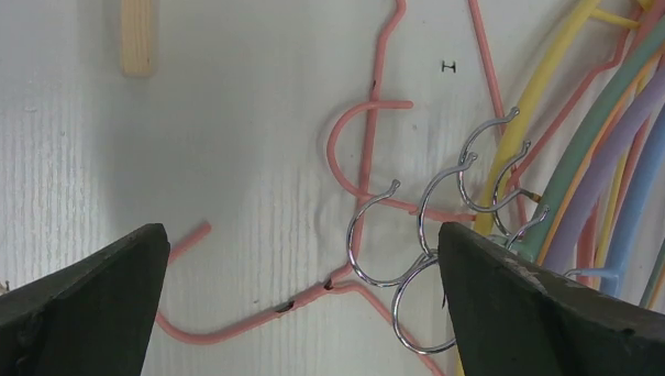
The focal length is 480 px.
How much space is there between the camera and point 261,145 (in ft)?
0.788

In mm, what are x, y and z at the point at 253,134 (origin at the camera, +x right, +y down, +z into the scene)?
(-40, -27, 238)

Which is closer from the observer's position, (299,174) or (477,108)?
(299,174)

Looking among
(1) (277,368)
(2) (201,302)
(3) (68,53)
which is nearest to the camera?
(3) (68,53)

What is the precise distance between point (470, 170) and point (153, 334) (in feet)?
0.652

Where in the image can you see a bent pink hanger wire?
(241, 331)

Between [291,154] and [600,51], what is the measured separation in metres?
0.218

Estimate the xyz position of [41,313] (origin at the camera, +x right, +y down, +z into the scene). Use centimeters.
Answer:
(-4.9, 2.1, 7.8)

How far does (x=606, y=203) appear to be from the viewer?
1.078 ft

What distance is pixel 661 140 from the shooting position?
27.2 cm

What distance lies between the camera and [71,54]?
0.667 ft

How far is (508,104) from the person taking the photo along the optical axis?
29.3cm

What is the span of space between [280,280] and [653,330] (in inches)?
7.91

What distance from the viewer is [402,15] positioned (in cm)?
25.9

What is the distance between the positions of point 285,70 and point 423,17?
3.40 inches

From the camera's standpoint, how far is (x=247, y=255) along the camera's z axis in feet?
0.805

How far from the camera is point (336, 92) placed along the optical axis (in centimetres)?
25.1

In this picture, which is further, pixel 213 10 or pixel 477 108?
pixel 477 108
